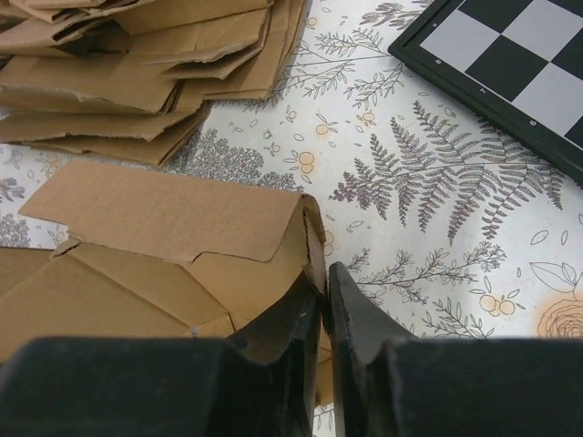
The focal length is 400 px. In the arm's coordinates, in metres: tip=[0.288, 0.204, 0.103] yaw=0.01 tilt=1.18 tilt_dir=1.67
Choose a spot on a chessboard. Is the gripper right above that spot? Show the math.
Chessboard: at (581, 72)
Where the gripper would land: (362, 299)
Offset right in the picture ~ 0.138 m
Offset up in the picture ~ 0.126 m
Picture right, in the arm's axes = (cos(yaw), sin(yaw)) = (cos(0.01), sin(0.01)) = (1.000, 0.010)
Picture up, in the arm's axes = (-sin(yaw), cos(yaw)) = (-0.010, 1.000)
Move = offset right * picture right + offset up * picture up = 0.138 * (1.000, 0.010) + 0.126 * (-0.010, 1.000) = (0.137, 0.127) m
New position = tip + move = (0.288, 0.204) + (0.137, 0.127) = (0.425, 0.331) m
Length of the move = sqrt(0.137**2 + 0.127**2) = 0.187 m
Lined up (within 0.02 m)? 0.187 >= 0.02, so no
